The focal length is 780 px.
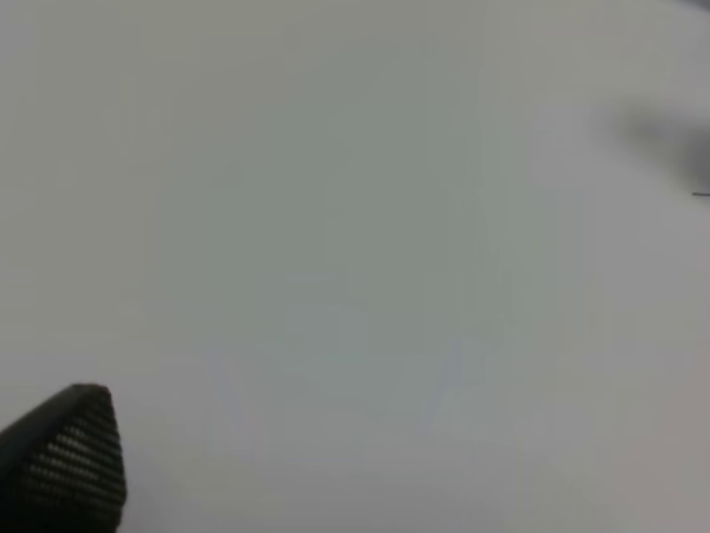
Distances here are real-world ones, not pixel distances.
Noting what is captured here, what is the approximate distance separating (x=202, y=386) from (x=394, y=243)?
0.126 metres

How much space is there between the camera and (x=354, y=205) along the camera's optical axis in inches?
17.18

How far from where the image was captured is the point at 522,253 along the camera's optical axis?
416 mm

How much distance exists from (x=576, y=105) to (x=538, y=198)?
8.4 cm

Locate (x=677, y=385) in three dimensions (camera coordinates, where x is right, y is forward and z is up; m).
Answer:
(0.150, 0.368, -0.055)

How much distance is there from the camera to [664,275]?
405mm

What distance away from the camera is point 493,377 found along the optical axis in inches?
14.61

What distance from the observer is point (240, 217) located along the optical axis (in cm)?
43.1

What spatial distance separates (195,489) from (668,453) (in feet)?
0.675

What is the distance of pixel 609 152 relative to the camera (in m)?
0.459

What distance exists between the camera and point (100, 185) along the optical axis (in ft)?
1.457

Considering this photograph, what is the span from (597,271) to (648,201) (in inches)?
2.38

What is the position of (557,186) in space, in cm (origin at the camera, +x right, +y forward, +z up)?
(11.5, 44.4, 4.5)

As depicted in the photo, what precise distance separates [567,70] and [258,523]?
34.0 centimetres

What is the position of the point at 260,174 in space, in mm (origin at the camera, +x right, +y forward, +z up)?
(-54, 450, 53)

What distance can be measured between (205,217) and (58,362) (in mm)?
107

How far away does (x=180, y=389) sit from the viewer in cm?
37.0

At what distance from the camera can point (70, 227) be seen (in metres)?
0.427
